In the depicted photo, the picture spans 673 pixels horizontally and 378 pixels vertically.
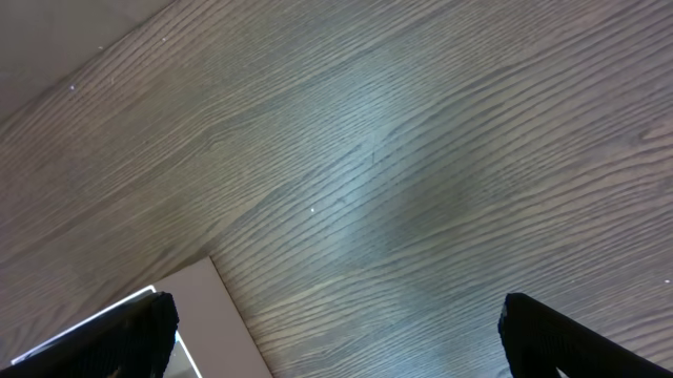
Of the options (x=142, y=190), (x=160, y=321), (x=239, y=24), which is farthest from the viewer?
(x=142, y=190)

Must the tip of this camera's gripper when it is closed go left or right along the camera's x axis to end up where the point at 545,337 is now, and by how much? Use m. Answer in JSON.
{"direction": "right", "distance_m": 0.047}

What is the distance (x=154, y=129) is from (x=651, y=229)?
21.53 inches

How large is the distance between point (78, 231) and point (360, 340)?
1.273 feet

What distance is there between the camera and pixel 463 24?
1.137ft

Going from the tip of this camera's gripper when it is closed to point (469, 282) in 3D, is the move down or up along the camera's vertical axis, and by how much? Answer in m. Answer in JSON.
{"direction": "down", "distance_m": 0.067}

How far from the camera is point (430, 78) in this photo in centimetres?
35.6

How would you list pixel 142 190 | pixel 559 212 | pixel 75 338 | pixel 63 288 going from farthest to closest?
pixel 63 288 > pixel 142 190 > pixel 559 212 > pixel 75 338

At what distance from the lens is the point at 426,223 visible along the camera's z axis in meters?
0.365

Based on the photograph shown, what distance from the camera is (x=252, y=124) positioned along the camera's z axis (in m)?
0.393

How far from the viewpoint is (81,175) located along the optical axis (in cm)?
43.8

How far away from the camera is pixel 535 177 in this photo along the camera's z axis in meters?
0.344

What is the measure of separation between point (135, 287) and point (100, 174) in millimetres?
151

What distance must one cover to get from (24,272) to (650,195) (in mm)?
749

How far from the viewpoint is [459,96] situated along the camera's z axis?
352 mm

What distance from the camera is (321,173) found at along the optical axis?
383 millimetres

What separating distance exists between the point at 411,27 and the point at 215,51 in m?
0.224

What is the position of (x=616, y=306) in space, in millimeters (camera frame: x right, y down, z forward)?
(283, 119, 338)

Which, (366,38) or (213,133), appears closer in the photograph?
(366,38)

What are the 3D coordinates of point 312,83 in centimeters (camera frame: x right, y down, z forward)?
(-2.3, -11.5, 37.8)

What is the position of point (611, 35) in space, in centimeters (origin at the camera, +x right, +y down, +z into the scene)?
(26.6, -14.6, 32.4)

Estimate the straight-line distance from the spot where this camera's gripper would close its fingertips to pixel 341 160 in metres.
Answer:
0.290

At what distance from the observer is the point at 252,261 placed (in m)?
0.403

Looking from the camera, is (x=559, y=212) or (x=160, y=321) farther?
(x=559, y=212)

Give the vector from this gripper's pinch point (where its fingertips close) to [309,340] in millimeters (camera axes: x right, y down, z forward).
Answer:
(-28, 144, 302)

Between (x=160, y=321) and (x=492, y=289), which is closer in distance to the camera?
(x=160, y=321)

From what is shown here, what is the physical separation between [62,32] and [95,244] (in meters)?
0.254
